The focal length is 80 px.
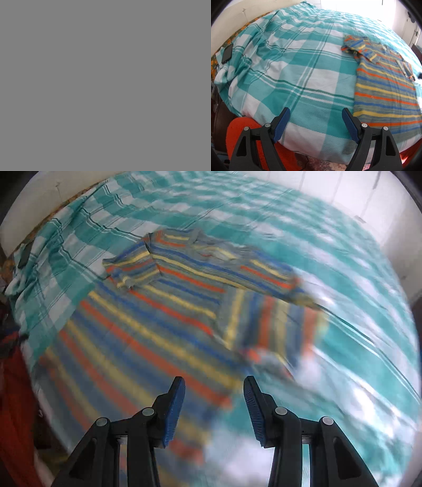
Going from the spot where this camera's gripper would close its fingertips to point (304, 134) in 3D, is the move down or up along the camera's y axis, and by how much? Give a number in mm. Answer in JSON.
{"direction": "down", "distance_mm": 59}

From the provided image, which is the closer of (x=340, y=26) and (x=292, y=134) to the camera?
(x=292, y=134)

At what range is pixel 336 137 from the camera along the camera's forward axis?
0.437ft

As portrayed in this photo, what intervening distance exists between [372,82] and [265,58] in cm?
42.7

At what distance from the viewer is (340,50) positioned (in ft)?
0.987

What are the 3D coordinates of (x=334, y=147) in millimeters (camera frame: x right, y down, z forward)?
(37, 117, 121)

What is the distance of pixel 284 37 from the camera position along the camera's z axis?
376 millimetres

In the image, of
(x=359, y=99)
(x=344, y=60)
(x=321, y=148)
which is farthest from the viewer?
(x=344, y=60)

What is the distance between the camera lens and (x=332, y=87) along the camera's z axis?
20.7 cm

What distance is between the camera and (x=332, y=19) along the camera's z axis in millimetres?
562

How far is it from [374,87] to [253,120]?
0.337 meters

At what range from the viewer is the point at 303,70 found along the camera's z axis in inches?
9.80

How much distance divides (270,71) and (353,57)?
31.5 centimetres

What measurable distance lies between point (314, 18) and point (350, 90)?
2.619 ft

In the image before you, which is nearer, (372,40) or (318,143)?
(318,143)

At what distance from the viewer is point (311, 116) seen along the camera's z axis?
16.5 cm

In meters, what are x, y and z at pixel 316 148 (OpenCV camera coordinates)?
(0.002, 0.119, 0.124)

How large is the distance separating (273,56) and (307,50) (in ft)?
0.502

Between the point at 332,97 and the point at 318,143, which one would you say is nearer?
the point at 318,143

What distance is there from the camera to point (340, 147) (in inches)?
4.77

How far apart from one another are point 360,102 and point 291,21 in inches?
26.49

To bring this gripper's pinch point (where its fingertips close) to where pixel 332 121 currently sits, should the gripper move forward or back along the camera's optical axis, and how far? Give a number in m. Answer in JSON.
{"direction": "forward", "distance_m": 0.026}

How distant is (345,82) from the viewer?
0.215m

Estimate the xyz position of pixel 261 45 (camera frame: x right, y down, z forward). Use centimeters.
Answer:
(-27.5, -21.2, 30.5)

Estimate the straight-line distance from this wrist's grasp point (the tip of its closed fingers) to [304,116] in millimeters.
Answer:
49

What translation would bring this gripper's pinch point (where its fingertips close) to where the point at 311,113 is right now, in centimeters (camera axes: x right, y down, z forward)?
(-0.8, 2.2, 3.9)

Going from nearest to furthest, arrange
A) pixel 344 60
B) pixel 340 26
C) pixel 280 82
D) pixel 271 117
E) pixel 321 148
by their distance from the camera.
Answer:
pixel 321 148 < pixel 271 117 < pixel 280 82 < pixel 344 60 < pixel 340 26
